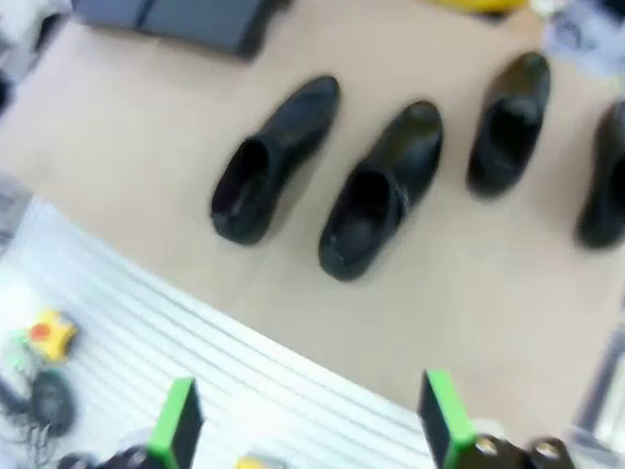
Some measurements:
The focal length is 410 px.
Quick one: is the black shoe at pixel (390, 179) under 6 cm wide?
=> no
